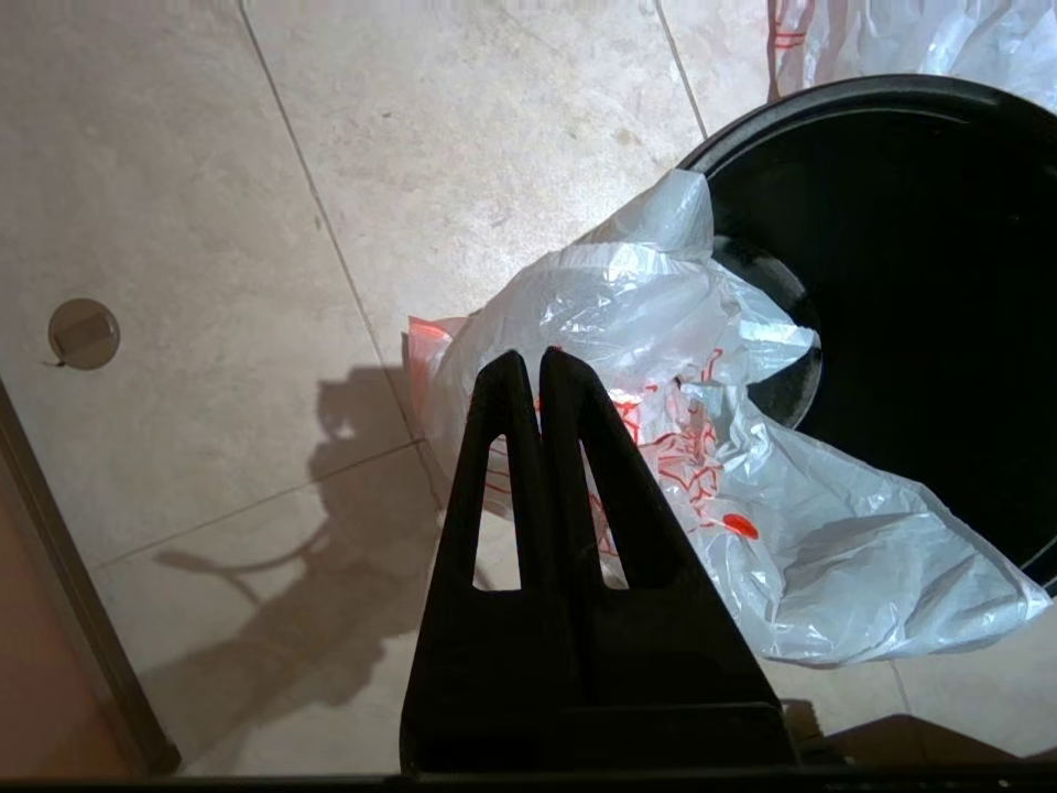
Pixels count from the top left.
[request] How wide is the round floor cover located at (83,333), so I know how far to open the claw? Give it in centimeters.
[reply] 6.0 cm
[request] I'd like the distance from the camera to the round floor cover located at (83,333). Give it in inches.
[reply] 23.0 in
